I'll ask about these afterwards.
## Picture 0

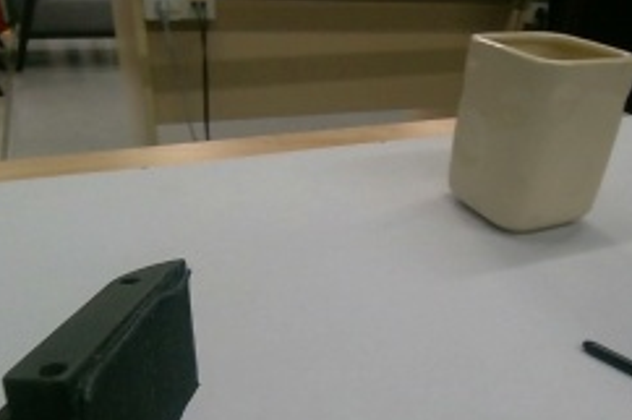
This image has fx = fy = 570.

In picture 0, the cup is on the right.
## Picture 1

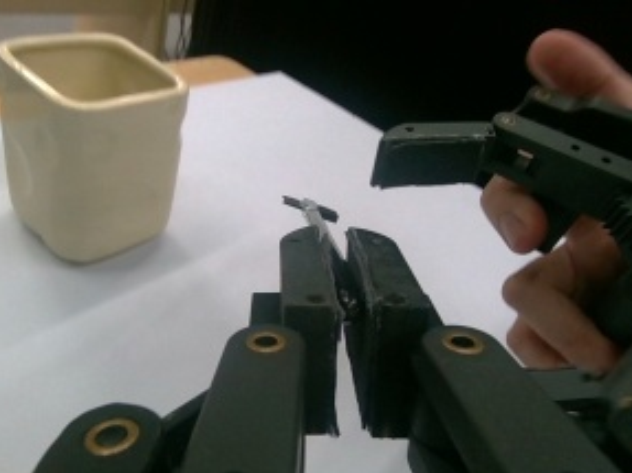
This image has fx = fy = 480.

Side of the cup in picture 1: left.
